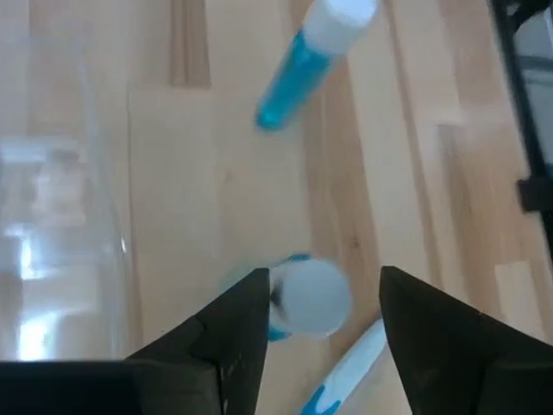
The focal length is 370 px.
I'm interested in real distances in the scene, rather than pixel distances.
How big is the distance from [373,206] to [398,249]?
0.029m

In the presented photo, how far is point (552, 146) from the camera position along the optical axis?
1473 mm

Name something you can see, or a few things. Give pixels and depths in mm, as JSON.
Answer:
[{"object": "toothbrushing station", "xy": [33, 249], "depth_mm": 167}]

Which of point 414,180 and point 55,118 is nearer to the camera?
point 55,118

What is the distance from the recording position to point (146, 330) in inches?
6.79

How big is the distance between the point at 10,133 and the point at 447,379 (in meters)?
0.198

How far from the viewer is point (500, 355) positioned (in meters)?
0.057

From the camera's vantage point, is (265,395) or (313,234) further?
(313,234)

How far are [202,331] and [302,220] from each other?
0.142 metres

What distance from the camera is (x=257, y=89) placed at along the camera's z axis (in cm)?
21.6

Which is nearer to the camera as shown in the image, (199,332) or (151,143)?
(199,332)

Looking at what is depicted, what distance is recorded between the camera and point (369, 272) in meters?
0.211

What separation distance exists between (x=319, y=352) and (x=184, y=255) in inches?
3.36

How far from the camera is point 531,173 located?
267 mm

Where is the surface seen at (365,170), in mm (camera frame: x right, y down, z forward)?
(54, -23, 225)

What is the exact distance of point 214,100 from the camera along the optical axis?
20.7cm

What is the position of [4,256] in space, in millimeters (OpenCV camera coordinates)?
(-116, 21, 164)

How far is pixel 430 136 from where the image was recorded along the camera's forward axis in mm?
246
